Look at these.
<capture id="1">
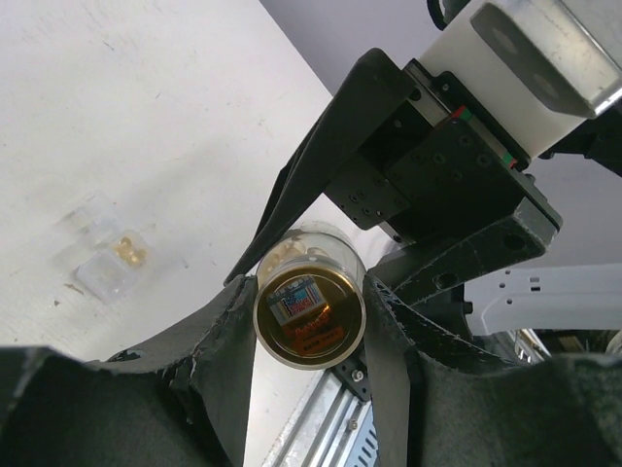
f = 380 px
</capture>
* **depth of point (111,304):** 12.7 inches
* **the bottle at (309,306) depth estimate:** 5.2 inches
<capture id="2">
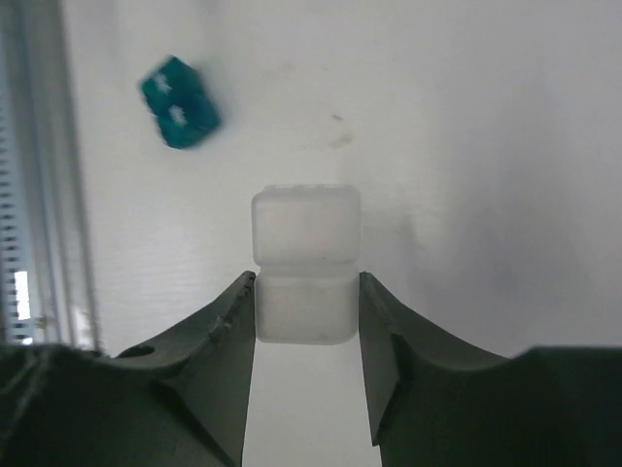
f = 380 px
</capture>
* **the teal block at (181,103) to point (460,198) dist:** 7.9 inches
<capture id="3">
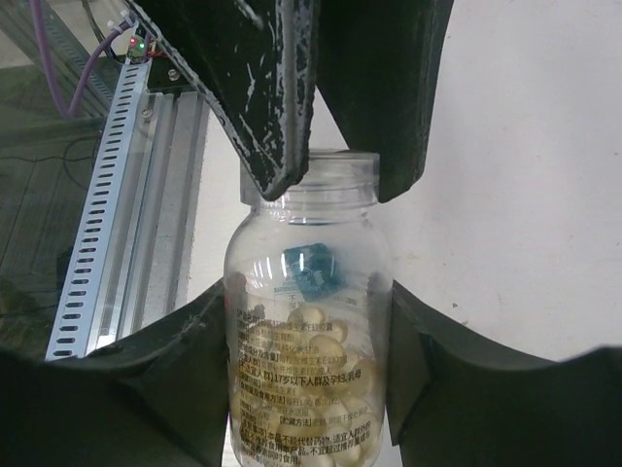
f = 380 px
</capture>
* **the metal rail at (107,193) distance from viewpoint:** 15.7 inches
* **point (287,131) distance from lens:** 3.1 inches
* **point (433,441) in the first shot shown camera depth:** 2.6 inches
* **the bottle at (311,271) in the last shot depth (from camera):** 3.7 inches
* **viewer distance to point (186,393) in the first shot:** 2.5 inches
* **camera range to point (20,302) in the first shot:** 11.1 inches
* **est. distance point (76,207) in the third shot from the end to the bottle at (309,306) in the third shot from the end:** 11.4 inches
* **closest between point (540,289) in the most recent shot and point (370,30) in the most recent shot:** point (370,30) in the most recent shot
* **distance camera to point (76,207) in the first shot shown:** 13.0 inches
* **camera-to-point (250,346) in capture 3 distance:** 3.9 inches
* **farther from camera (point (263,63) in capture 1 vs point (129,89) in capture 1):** point (263,63) in capture 1
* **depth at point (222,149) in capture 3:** 15.7 inches
